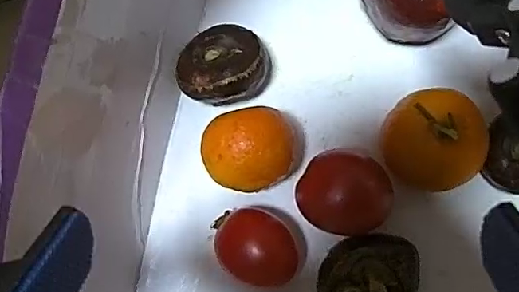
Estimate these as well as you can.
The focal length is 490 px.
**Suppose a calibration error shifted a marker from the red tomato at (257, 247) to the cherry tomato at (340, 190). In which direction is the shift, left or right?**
right

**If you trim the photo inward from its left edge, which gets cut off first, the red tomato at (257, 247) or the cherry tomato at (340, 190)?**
the red tomato

